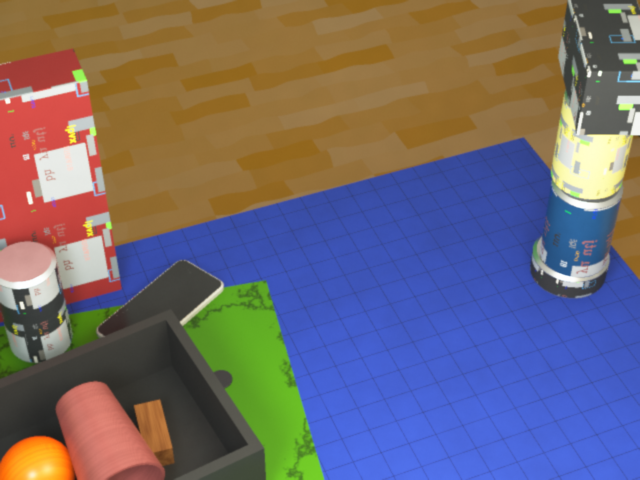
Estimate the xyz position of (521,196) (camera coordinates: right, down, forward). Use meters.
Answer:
(0.244, -0.053, 1.476)

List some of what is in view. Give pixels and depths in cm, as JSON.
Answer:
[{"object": "can", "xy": [578, 232], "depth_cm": 127.8}]

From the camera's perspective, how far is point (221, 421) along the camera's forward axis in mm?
1179

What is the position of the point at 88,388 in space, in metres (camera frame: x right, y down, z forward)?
(-0.218, 0.140, 1.150)

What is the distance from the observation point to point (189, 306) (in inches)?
52.54

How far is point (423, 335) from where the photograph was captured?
131.6 cm

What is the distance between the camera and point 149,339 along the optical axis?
1.237 metres

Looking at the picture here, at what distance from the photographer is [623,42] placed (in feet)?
3.736

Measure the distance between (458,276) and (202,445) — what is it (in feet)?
1.184

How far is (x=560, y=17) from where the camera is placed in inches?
124.07

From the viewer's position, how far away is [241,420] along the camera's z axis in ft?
3.742

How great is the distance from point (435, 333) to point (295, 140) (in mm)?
1526

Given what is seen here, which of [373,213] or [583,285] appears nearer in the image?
[583,285]

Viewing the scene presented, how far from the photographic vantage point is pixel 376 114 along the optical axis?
9.400 ft

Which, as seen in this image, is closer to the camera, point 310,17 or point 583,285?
point 583,285

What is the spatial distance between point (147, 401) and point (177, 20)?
6.697 feet

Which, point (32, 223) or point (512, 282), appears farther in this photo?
point (512, 282)

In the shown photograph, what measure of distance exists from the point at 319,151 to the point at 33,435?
1627 millimetres
